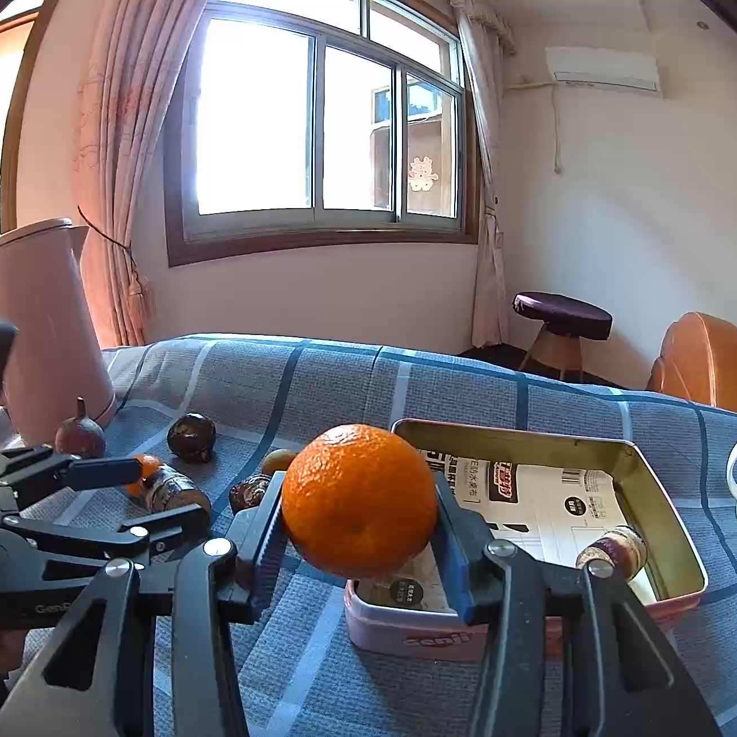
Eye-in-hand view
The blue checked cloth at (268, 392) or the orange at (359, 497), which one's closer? The orange.
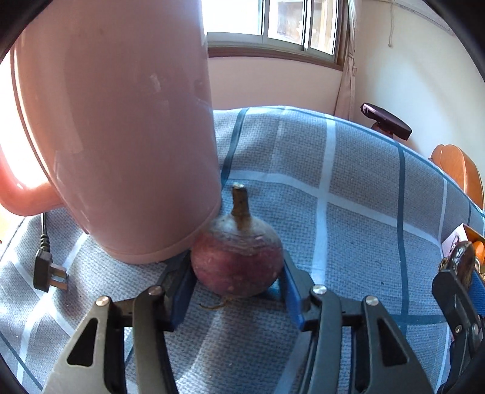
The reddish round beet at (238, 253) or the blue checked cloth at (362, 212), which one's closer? The reddish round beet.
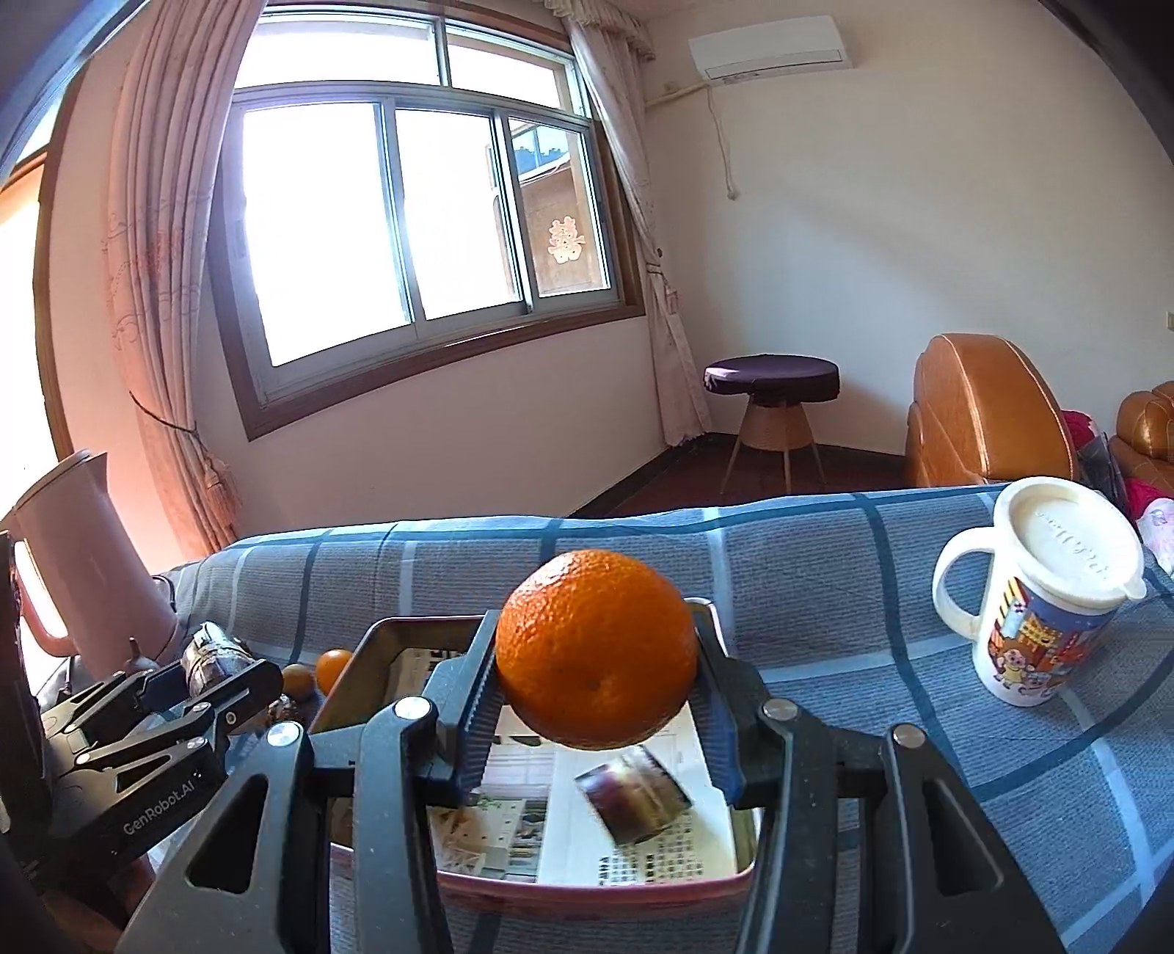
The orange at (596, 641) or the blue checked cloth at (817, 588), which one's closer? The orange.
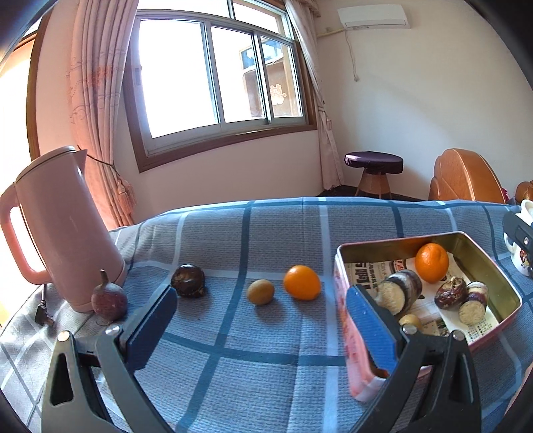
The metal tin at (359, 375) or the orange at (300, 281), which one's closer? The metal tin.
